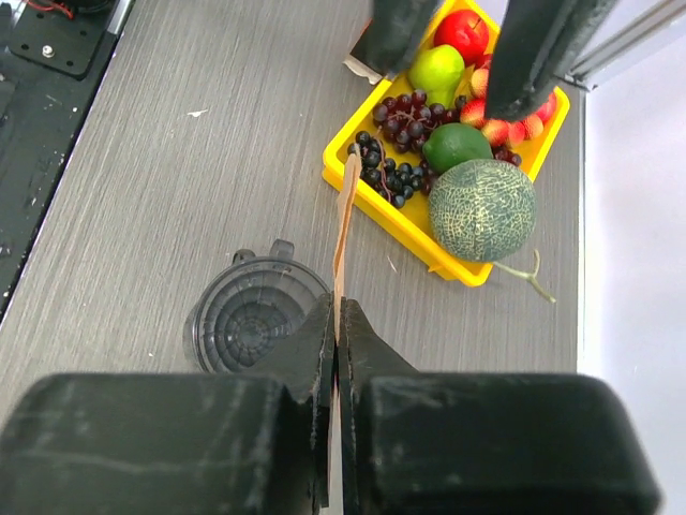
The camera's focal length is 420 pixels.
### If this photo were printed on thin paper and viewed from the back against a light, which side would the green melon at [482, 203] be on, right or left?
Left

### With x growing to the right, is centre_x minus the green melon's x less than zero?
Yes

